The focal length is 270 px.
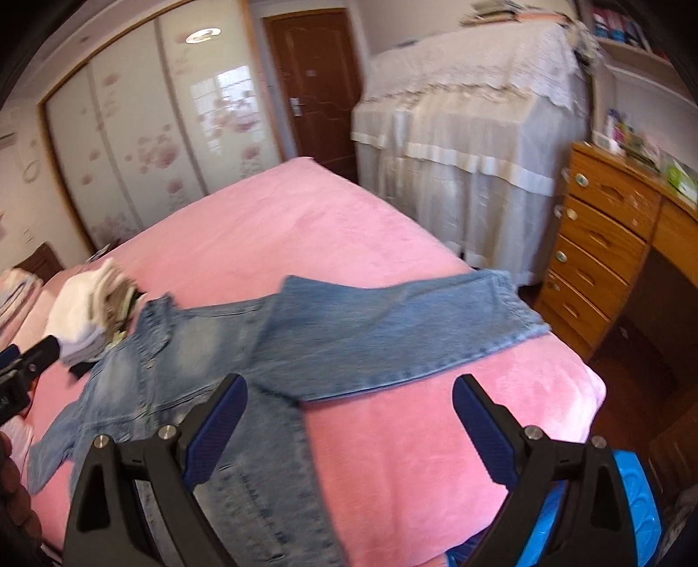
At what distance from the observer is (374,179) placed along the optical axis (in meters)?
1.635

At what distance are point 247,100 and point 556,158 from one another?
79.91 inches

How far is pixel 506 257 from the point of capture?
84.6 centimetres

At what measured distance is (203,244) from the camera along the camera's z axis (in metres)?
0.775

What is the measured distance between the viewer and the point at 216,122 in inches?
60.10

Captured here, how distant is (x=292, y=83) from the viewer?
1.936 meters

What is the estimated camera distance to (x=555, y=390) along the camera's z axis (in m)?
0.230

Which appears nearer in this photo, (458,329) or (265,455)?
(265,455)

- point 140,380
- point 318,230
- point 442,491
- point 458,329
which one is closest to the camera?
point 442,491

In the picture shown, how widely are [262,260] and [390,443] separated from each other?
18.68 inches

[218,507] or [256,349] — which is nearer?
[218,507]

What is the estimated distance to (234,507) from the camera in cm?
20.9

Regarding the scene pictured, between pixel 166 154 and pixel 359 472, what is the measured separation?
2342mm

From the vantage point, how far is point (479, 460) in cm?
21.0

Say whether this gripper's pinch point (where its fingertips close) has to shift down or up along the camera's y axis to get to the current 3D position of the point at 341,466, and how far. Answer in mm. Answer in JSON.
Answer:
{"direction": "down", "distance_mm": 138}

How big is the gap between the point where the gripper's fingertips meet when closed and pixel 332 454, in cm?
18.2

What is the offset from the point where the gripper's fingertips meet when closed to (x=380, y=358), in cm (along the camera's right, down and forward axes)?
(3.7, 3.4, 19.1)

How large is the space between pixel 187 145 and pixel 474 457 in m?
2.354

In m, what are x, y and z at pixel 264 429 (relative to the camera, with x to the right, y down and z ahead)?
(-0.102, 0.155, 0.282)

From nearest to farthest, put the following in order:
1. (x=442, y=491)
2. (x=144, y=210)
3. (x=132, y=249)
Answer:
(x=442, y=491) < (x=132, y=249) < (x=144, y=210)

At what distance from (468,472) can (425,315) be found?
213mm

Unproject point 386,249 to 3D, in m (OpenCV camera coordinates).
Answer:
(0.072, -0.100, 0.510)

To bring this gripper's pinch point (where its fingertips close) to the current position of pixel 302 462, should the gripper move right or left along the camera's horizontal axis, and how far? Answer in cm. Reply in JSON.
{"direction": "left", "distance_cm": 5.2}

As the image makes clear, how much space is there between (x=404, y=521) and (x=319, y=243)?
0.529 meters

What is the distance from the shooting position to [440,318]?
0.346 metres

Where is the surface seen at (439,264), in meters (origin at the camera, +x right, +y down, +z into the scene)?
(0.161, -0.065, 0.458)

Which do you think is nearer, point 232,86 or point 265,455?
point 265,455
